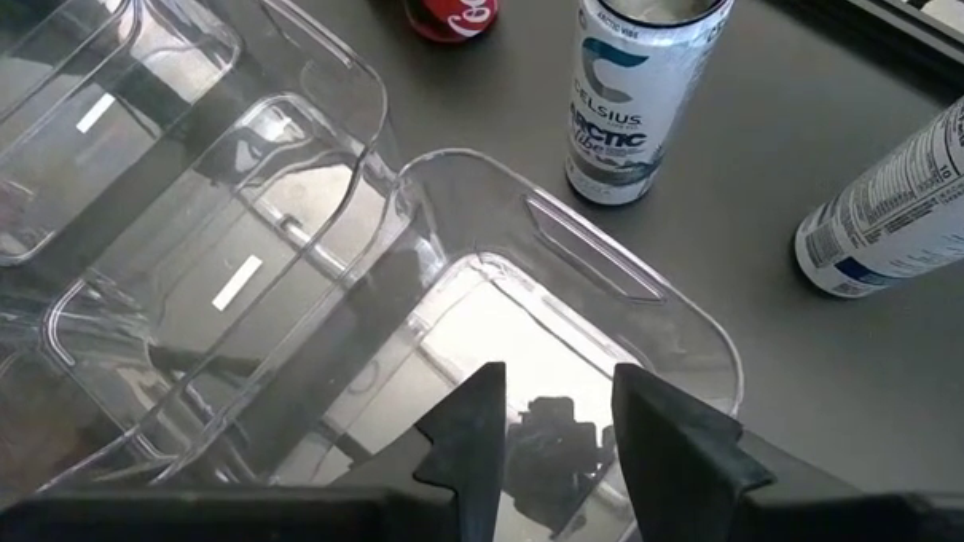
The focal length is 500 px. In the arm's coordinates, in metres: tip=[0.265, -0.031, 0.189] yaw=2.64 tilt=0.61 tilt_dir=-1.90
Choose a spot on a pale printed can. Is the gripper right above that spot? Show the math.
Pale printed can: at (639, 94)
Spot straight below the gripper: (570, 398)
Gap right in the image ≈ 0.033 m
Gap up in the image ≈ 0.121 m
Image right, in the arm's axes = (cos(yaw), sin(yaw)) = (cos(2.64), sin(2.64)) = (-0.877, 0.481)
Image up, in the arm's axes = (-sin(yaw), cos(yaw)) = (-0.481, -0.877)
Move = gap right · image right + gap up · image up = 0.033 · (-0.877, 0.481) + 0.121 · (-0.481, -0.877) = (-0.087, -0.090) m
Goal = tip + move = (0.265, -0.031) + (-0.087, -0.090) = (0.178, -0.121) m
Distance to move = √((-0.087)² + (-0.090)²) = 0.125 m
Lined up (within 0.02 m)? 0.125 ≥ 0.02, so no
